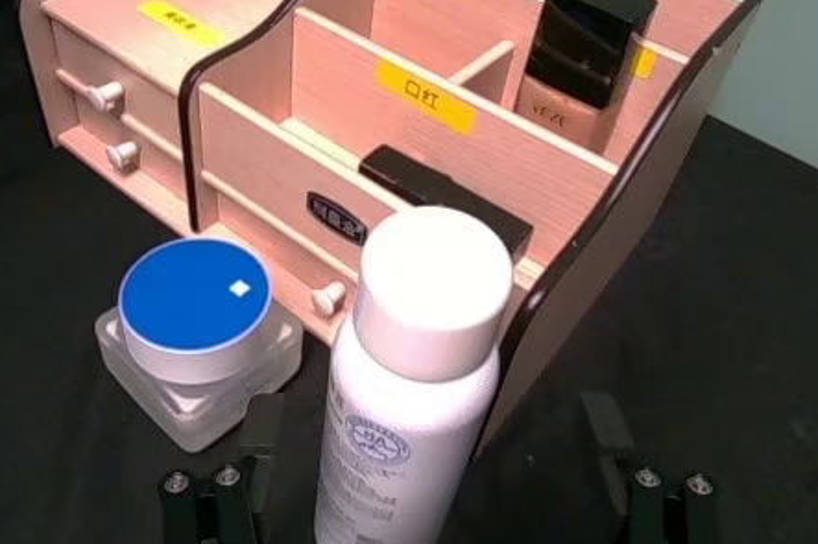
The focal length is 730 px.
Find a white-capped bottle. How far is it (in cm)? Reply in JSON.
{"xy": [412, 373], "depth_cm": 16.5}
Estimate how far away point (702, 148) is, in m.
0.456
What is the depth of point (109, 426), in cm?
27.3
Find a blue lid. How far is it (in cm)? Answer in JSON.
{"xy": [194, 294], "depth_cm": 25.9}
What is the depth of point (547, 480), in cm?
27.9
